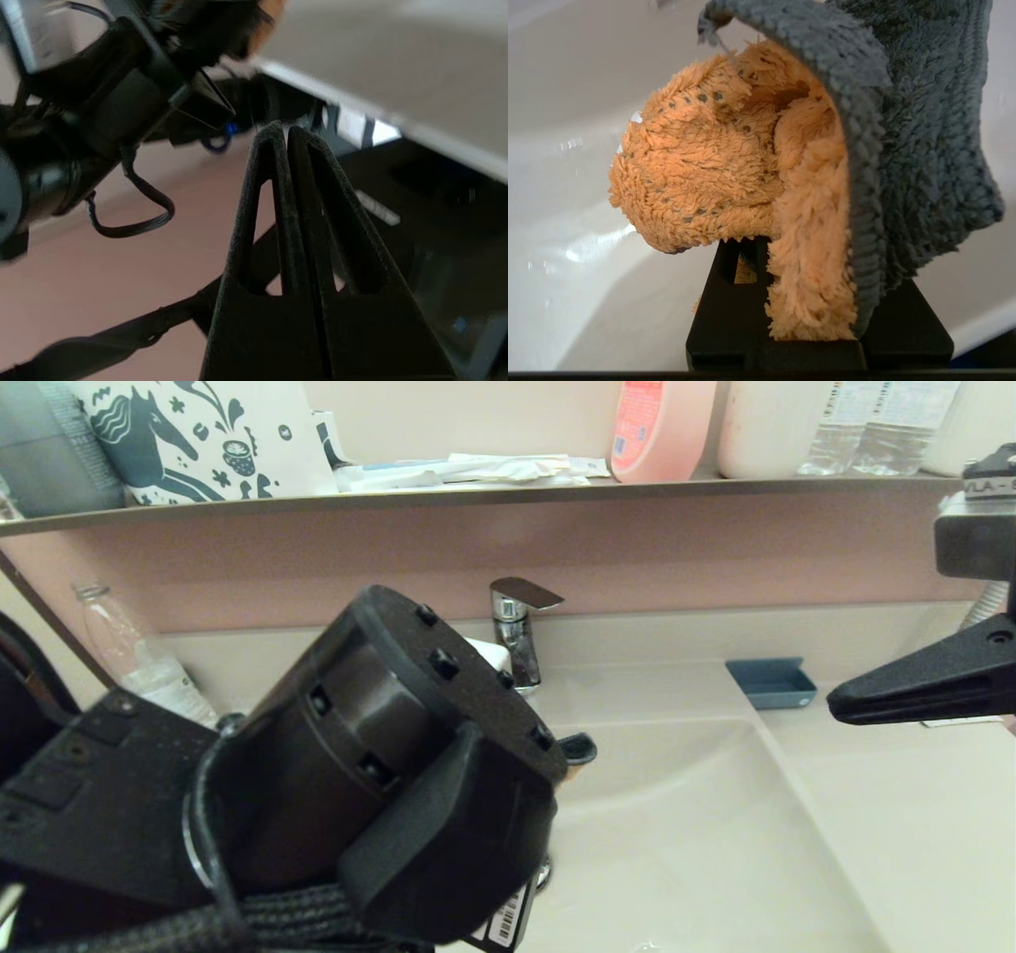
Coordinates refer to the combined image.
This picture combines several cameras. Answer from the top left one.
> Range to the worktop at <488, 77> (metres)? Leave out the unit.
0.379
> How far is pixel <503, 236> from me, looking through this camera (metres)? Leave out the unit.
0.341
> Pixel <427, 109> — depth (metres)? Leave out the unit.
0.384
